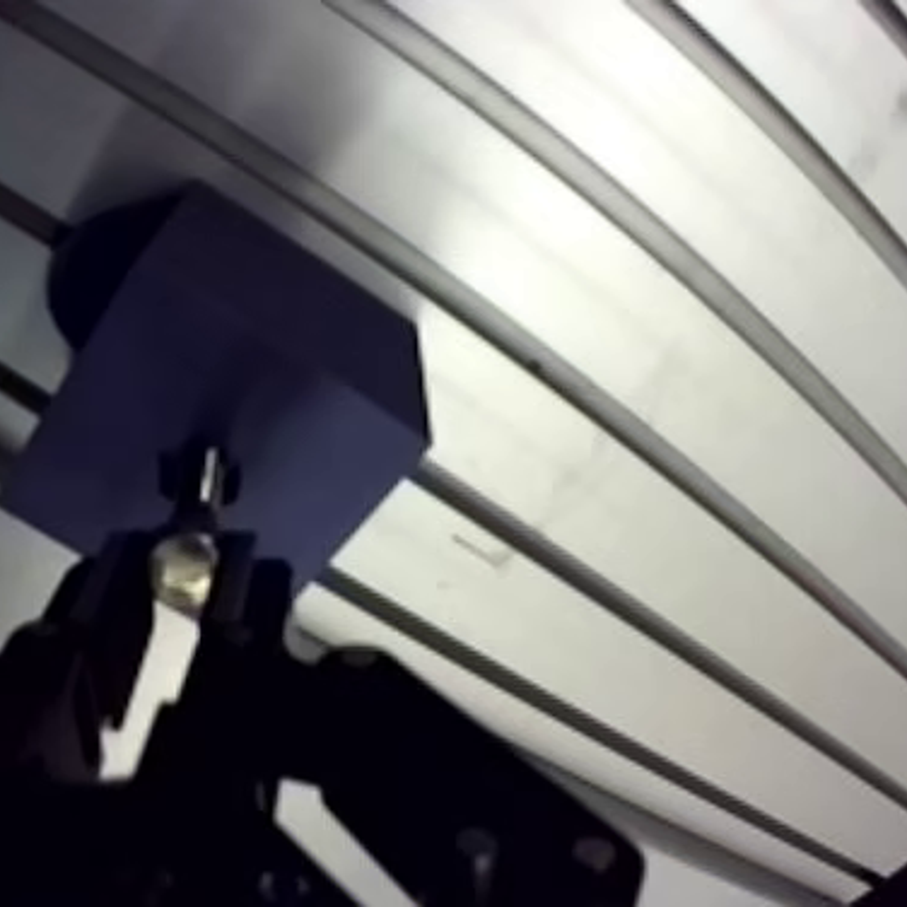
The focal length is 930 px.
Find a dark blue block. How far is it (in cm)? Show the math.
Pixel: (244, 350)
Opposite edges: (78, 354), (428, 436)
Apparent size = √((428 - 78)² + (436 - 354)²) = 359 px
Real size ≈ 7.7 cm
Depth = focal length × real size / apparent size = 930 × 7.7 / 359 = 19.9 cm
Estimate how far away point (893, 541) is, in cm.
29.5
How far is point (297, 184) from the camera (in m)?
0.244
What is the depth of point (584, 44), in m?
0.218
